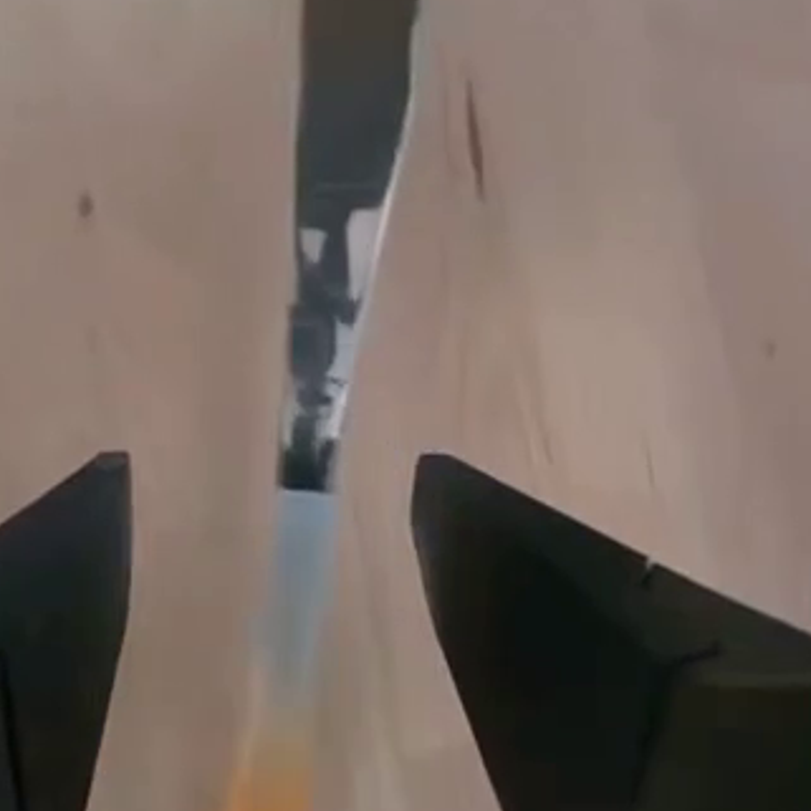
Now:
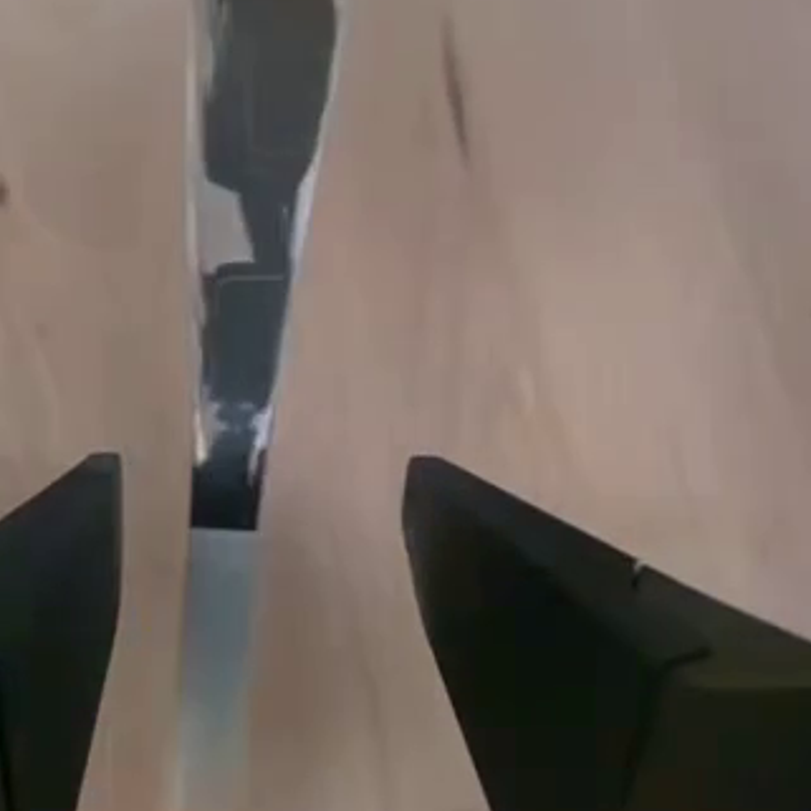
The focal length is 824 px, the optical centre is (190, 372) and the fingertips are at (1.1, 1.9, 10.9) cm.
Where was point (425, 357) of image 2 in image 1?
[440, 366]
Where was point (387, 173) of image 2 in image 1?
[417, 207]
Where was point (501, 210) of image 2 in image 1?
[511, 244]
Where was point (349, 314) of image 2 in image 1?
[378, 327]
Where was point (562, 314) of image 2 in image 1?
[557, 334]
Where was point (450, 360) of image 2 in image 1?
[461, 369]
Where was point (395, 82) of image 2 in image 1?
[426, 129]
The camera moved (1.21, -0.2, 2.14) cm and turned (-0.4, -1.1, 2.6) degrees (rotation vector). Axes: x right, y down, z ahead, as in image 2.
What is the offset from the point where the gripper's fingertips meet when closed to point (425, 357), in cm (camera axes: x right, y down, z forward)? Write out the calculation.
Same point in image 1: (440, 366)
Lens distortion: small
With the camera's turn undone = (440, 366) rotated by (0.4, 1.1, -2.6) degrees = (457, 348)
Shift in x = 457 - 425 = 32 px
Pixels from centre = 457 - 190 = 267 px
Depth = (focal length · move right - pixels from centre · move ahead) / shift = (824 · 1.21 - 267 · 2.14) / 32 = (997.04 - 571.38) / 32 = 425.66 / 32 = 13.3 cm
Right of the camera = (x - centre x) · depth / focal length = (425 - 190) · 13.3 / 824 = 3.8 cm
Down from the camera = (y - centre y) · depth / focal length = (357 - 372) · 13.3 / 824 = -0.2 cm
From the fingertips = (right, down, depth) - fingertips = (3.8, -0.2, 13.3) - (1.1, 1.9, 10.9) = (2.7, -2.1, 2.4) cm
Between the fingers? no
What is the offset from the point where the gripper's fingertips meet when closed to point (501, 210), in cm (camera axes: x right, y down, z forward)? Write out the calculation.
Same point in image 1: (511, 244)
Lens distortion: small
With the camera's turn undone = (511, 244) rotated by (0.4, 1.1, -2.6) degrees = (523, 222)
Shift in x = 523 - 501 = 22 px
Pixels from centre = 523 - 190 = 333 px
Depth = (focal length · move right - pixels from centre · move ahead) / shift = (824 · 1.21 - 333 · 2.14) / 22 = (997.04 - 712.62) / 22 = 284.42 / 22 = 12.9 cm
Right of the camera = (x - centre x) · depth / focal length = (501 - 190) · 12.9 / 824 = 4.9 cm
Down from the camera = (y - centre y) · depth / focal length = (210 - 372) · 12.9 / 824 = -2.5 cm
From the fingertips = (right, down, depth) - fingertips = (4.9, -2.5, 12.9) - (1.1, 1.9, 10.9) = (3.8, -4.4, 2.0) cm
Between the fingers? no
